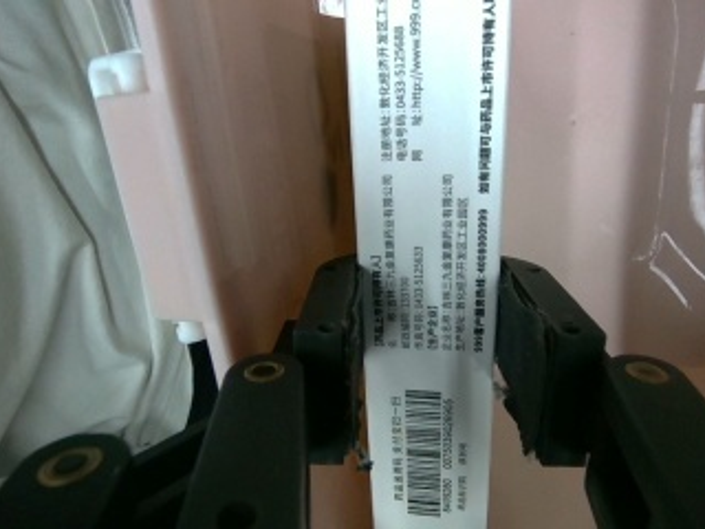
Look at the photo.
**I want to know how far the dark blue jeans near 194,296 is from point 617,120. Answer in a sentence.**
The camera can't see the dark blue jeans from here.

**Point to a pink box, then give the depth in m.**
584,133, 0.16 m

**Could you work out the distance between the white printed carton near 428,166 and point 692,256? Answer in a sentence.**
The straight-line distance between the white printed carton near 428,166 and point 692,256 is 0.15 m.

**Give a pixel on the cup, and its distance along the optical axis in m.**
No cup in view, so I can't say.

